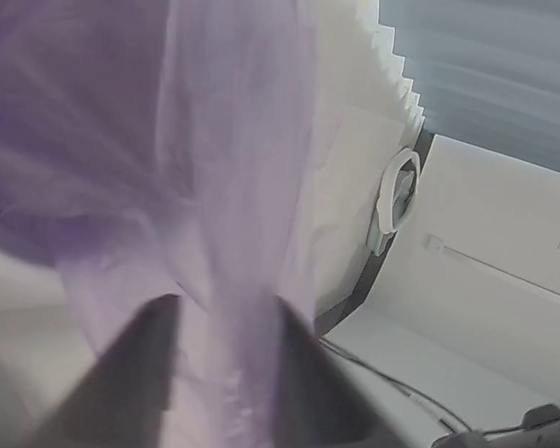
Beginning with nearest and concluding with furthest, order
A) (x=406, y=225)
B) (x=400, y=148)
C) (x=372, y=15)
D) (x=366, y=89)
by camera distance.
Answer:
(x=372, y=15) → (x=366, y=89) → (x=400, y=148) → (x=406, y=225)

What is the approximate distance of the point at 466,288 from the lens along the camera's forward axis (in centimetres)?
199.8

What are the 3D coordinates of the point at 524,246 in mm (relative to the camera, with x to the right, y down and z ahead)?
(1255, 175, 1858)

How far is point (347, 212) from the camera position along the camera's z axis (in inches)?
58.83

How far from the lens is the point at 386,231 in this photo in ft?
6.06

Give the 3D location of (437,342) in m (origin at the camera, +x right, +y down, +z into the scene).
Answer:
(0.855, 0.665, 2.067)

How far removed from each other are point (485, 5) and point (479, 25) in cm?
13.4

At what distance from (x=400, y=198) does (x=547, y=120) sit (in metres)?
0.91

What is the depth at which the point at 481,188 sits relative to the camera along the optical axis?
193.4 cm

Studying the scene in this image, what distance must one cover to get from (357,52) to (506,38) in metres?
0.40

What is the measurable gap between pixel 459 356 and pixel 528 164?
3.411 feet

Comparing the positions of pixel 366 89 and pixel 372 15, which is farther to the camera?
pixel 366 89

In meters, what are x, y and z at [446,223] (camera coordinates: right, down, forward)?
(0.894, 0.029, 2.031)

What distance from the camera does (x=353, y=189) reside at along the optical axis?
144.9 centimetres

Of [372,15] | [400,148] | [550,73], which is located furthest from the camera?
[400,148]

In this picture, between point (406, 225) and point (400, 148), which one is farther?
point (406, 225)

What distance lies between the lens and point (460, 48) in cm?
94.2

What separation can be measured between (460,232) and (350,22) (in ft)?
4.81

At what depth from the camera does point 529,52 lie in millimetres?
780

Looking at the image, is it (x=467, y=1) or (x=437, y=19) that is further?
(x=437, y=19)

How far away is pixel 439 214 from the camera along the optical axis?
2.05m

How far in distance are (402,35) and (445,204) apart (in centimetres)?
121.0

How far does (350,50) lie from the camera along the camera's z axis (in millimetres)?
954
